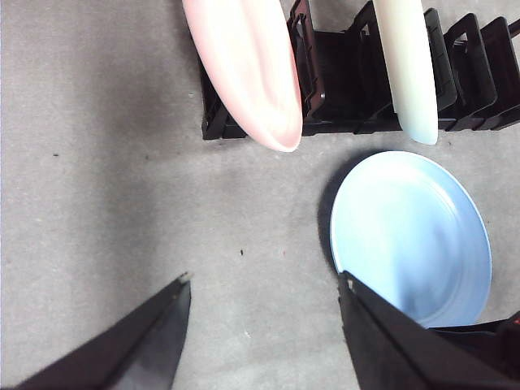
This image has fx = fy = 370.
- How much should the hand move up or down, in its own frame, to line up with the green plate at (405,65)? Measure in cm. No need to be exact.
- up: 6 centimetres
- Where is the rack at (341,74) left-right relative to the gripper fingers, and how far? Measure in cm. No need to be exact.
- right: 8 centimetres
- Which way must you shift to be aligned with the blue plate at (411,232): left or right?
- right
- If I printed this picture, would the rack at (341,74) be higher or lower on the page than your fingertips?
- higher
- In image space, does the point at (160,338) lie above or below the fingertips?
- below
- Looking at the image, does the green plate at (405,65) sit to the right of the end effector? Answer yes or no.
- yes
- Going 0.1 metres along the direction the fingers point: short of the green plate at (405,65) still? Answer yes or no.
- yes
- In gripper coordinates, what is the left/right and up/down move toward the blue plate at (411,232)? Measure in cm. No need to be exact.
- right: 16 centimetres, down: 11 centimetres
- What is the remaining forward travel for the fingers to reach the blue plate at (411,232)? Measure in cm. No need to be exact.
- approximately 27 centimetres
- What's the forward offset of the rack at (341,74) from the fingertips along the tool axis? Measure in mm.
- approximately 332 millimetres
